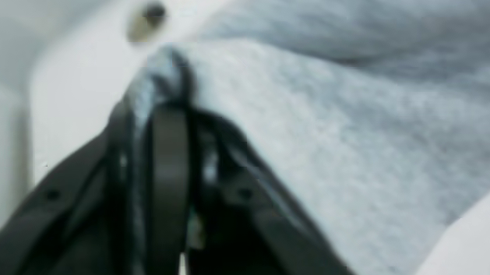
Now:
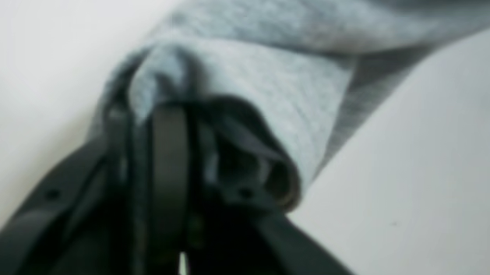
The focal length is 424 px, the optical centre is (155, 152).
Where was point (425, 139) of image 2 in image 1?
out of view
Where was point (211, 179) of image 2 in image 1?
on the gripper
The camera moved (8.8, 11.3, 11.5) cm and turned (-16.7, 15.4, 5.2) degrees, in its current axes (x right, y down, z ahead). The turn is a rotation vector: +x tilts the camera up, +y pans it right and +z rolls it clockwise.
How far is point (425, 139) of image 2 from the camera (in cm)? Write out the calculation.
In image 1: out of view, so can't triangulate
Depth by eye: about 15.8 cm
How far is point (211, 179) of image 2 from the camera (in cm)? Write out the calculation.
In image 1: it moves with the camera, so can't triangulate
Depth by eye: about 9.3 cm
